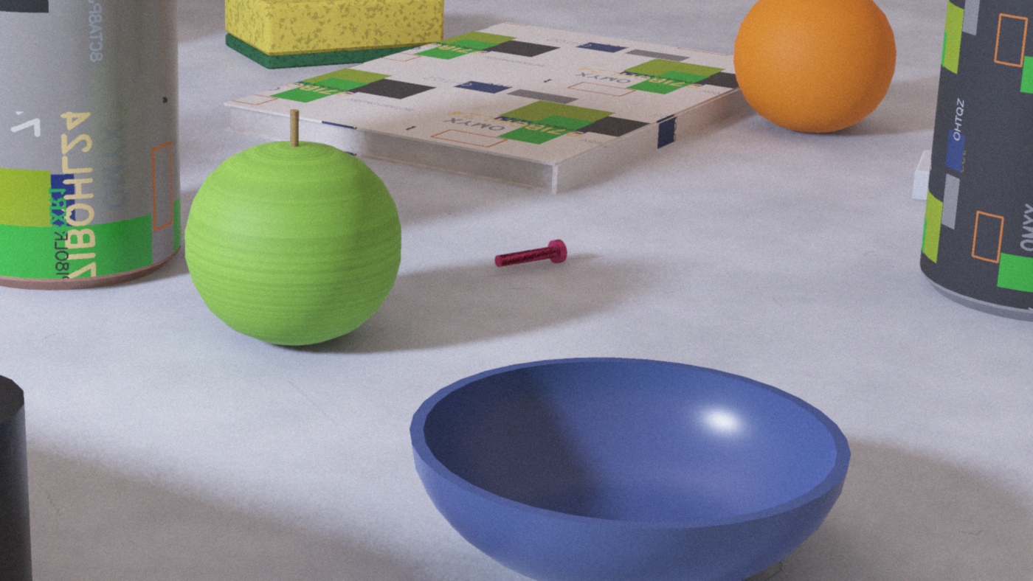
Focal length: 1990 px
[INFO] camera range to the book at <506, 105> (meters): 0.804
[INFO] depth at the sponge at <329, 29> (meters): 0.910
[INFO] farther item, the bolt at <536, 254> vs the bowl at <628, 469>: bolt
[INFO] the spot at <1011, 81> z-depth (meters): 0.585
